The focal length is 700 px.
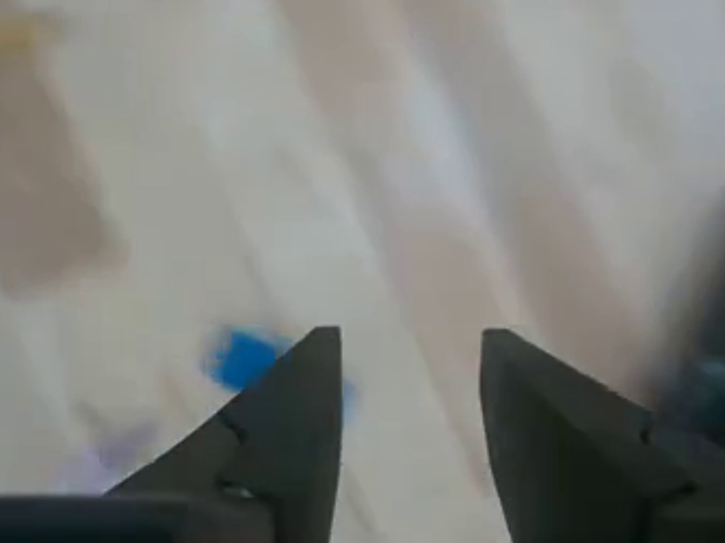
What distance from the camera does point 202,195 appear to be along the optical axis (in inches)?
10.39

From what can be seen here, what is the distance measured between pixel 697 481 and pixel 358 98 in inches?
8.99

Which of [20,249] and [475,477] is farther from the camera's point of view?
[475,477]

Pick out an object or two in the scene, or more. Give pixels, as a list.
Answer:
- blue eraser (247, 360)

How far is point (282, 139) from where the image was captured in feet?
0.88

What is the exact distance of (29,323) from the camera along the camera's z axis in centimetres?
25.5

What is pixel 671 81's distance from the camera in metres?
0.29

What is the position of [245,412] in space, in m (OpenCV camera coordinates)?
(-0.013, 0.015, 0.076)

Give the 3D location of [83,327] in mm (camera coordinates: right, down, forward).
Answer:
(-103, 21, 257)

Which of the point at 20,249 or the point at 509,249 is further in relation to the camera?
the point at 509,249

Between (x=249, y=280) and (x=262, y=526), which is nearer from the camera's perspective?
(x=262, y=526)

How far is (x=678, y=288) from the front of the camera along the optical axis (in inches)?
11.36

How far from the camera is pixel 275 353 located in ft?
0.86

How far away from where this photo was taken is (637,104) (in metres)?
0.29

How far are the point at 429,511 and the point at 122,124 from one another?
18.8 cm

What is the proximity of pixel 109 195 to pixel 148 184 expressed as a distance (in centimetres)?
1.5

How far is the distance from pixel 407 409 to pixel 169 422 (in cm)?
8.9

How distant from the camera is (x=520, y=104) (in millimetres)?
281
